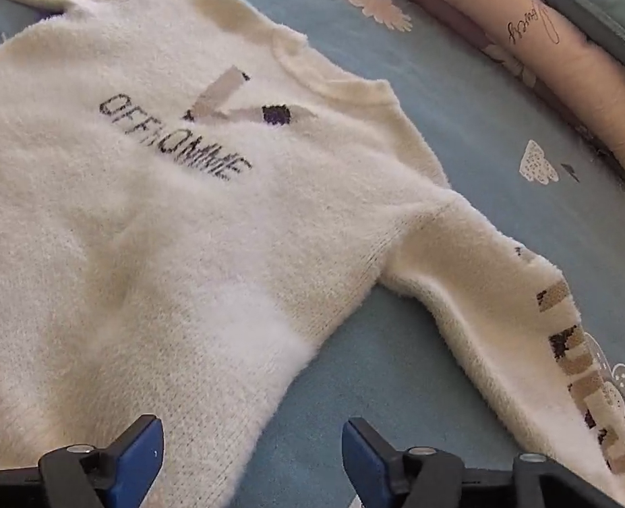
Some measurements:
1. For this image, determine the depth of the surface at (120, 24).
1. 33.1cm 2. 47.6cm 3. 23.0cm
2
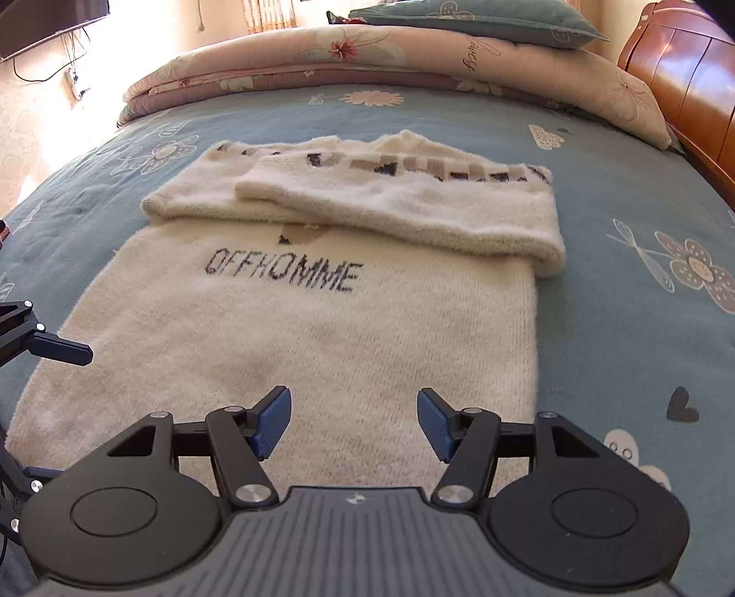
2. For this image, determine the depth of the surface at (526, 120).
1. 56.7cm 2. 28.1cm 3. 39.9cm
1
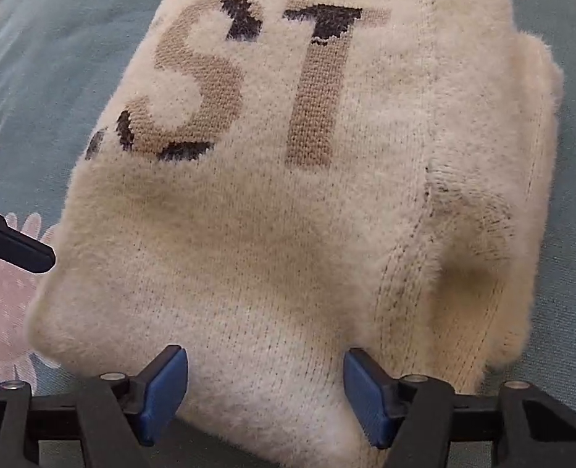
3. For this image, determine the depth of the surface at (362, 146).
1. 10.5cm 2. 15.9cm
2
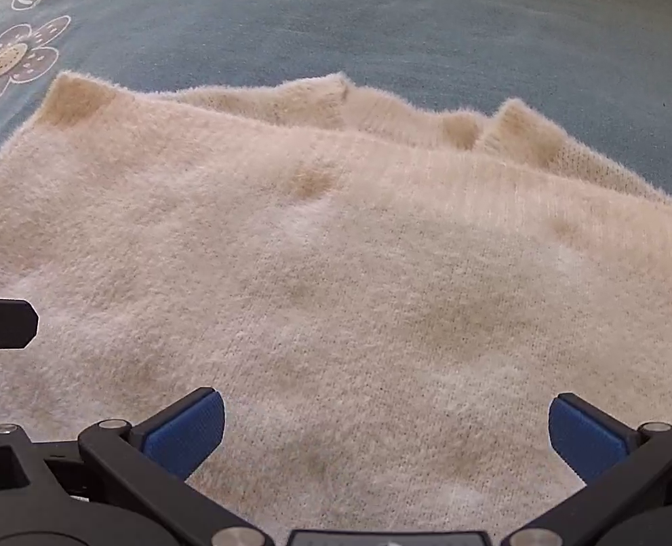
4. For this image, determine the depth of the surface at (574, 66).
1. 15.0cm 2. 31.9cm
2
